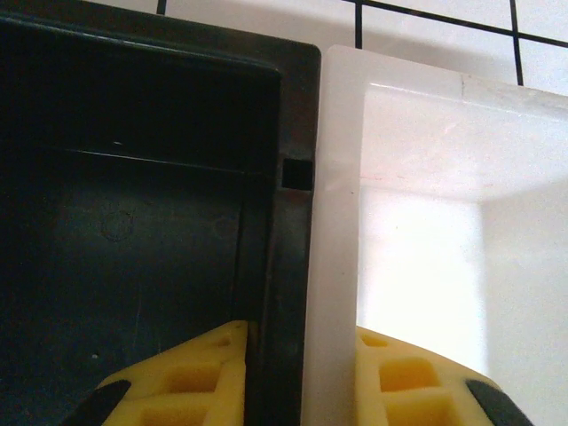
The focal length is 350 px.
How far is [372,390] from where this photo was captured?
6.1 cm

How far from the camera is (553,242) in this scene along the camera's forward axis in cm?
14.3

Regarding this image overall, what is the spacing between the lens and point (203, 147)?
5.17 inches

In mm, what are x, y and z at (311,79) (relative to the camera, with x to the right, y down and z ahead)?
(7, -34, 87)

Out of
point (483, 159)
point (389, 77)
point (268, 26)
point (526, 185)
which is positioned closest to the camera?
point (389, 77)

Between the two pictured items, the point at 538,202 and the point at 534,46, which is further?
the point at 534,46

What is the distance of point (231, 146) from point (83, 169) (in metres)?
0.06

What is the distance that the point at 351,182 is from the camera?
82mm

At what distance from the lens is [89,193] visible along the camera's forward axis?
0.14m

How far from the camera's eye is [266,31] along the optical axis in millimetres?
175

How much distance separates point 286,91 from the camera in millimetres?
85

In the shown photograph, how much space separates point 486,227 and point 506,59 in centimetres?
10.5

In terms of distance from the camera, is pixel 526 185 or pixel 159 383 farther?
pixel 526 185

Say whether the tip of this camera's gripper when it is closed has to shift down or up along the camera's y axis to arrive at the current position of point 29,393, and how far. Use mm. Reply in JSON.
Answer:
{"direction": "down", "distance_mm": 30}

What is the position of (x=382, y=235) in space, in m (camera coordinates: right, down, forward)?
(0.046, 0.010, 0.164)

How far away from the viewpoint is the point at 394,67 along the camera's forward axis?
91mm

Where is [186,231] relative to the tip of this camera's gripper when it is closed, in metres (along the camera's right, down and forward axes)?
(-0.041, -0.027, 0.052)

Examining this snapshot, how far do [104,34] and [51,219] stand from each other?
0.288 ft

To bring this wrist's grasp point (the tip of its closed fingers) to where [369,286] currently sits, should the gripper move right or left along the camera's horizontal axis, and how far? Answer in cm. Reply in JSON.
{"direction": "right", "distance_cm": 3.8}

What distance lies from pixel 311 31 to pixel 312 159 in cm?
12.7

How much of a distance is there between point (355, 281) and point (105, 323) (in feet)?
0.34

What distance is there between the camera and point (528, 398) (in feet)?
0.49

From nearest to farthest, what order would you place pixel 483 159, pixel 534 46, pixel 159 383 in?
pixel 159 383, pixel 483 159, pixel 534 46

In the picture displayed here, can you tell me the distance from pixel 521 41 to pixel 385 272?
16.8 cm

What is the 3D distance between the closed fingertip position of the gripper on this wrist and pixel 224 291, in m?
0.06

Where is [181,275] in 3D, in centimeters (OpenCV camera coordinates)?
(-4.1, 2.5, 14.2)

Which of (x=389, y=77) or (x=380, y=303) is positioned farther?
(x=380, y=303)
